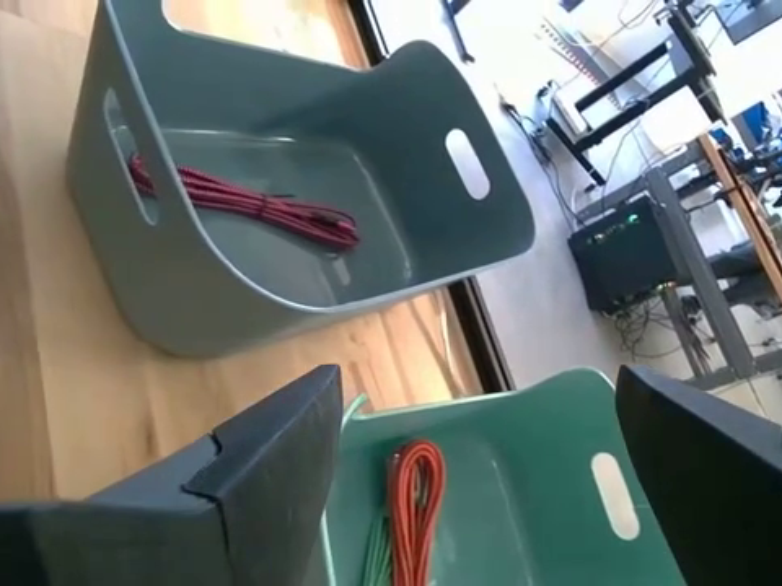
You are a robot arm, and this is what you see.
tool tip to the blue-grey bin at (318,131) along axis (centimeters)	34.8
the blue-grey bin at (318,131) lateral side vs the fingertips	left
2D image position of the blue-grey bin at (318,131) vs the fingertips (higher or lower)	higher
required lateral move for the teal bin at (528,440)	right
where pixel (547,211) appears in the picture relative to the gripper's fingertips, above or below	above
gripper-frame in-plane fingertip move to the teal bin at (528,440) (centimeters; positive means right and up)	5.9, -19.6
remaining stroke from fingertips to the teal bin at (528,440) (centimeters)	24.9
